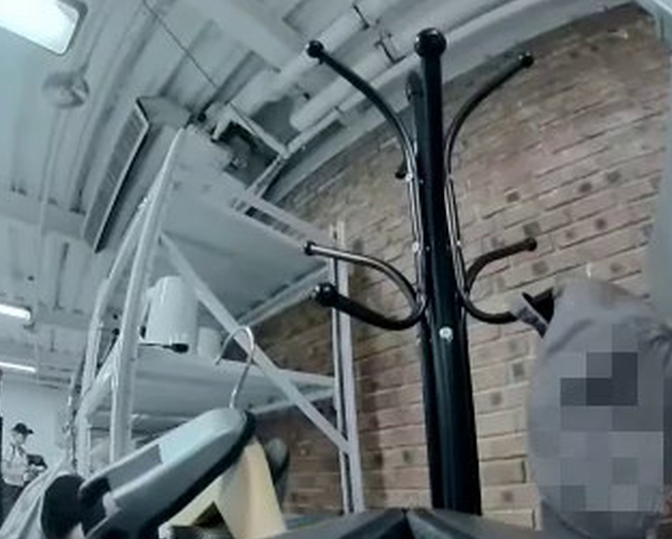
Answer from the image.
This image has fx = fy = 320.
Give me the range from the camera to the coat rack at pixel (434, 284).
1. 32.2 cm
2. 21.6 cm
1

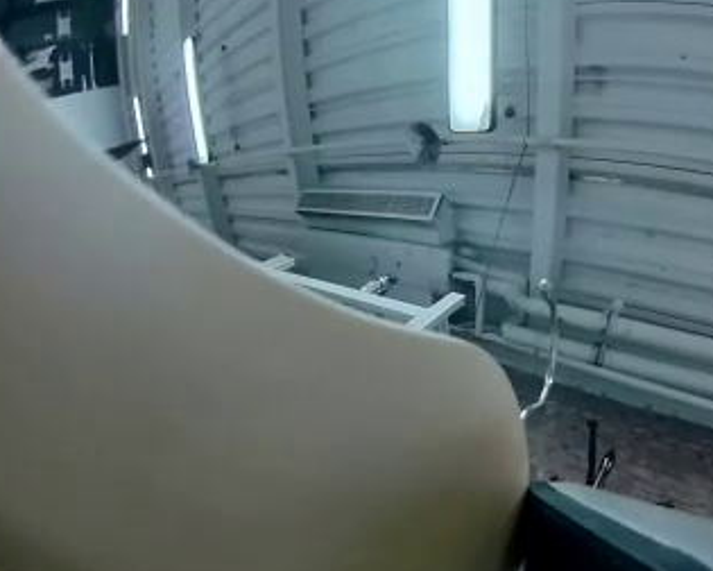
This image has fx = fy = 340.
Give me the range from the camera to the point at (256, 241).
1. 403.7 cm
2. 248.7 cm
1

